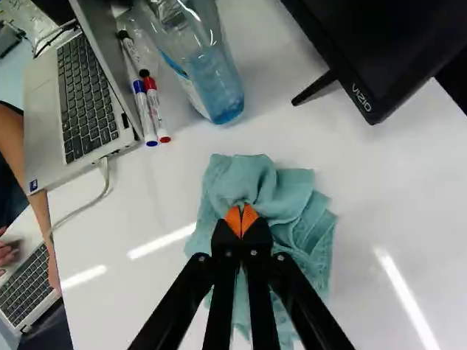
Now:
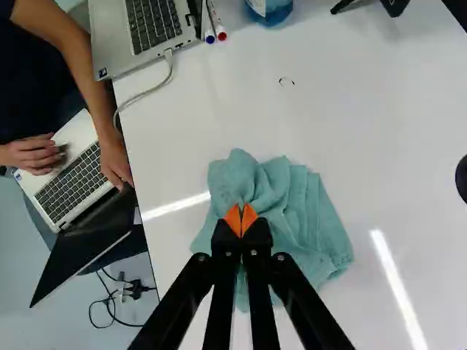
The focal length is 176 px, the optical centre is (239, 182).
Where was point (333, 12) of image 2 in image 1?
[294, 103]
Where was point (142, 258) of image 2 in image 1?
hidden
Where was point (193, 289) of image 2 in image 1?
on the gripper
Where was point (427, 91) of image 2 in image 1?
[425, 209]
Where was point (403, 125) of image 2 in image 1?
[398, 262]
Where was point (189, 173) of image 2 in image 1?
[129, 326]
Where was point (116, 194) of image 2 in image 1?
hidden
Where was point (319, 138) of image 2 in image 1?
hidden
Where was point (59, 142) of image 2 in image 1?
[11, 238]
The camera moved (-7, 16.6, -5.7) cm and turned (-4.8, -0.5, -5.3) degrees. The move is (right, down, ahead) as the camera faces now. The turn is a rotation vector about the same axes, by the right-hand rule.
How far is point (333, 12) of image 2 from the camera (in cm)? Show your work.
Same point in image 1: (294, 103)
Lens distortion: too large to triangulate
Estimated depth ≈ 28.7 cm
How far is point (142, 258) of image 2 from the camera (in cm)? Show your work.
Same point in image 1: hidden, so can't triangulate
Estimated depth ≈ 111.5 cm
